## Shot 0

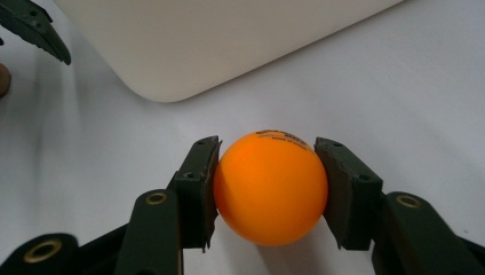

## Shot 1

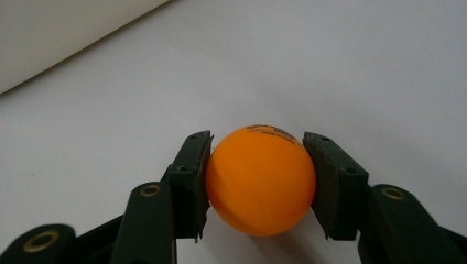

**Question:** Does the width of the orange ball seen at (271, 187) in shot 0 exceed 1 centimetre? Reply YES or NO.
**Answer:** YES

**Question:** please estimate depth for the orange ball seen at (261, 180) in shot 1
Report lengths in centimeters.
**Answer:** 6.5 centimetres

